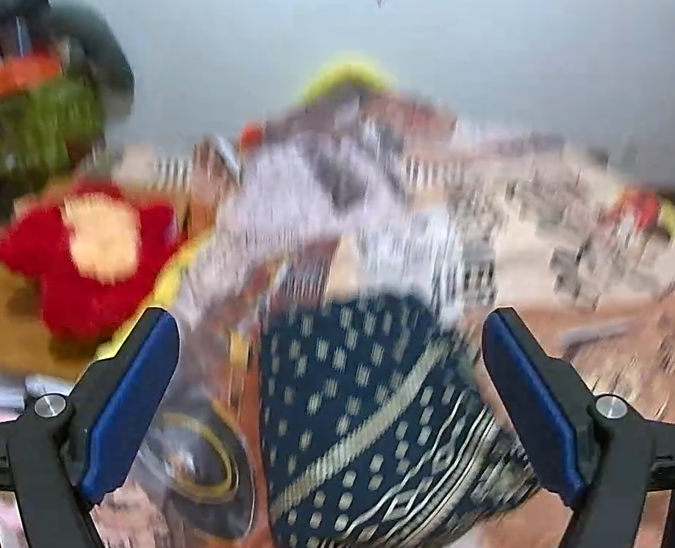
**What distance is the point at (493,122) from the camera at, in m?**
1.63 m.

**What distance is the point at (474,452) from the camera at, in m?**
0.33 m.

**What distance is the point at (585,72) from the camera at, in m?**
1.48 m.

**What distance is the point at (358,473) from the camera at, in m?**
0.31 m.

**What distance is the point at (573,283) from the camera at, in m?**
0.54 m.

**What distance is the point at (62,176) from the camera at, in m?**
1.31 m.

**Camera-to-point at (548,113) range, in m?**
1.60 m.

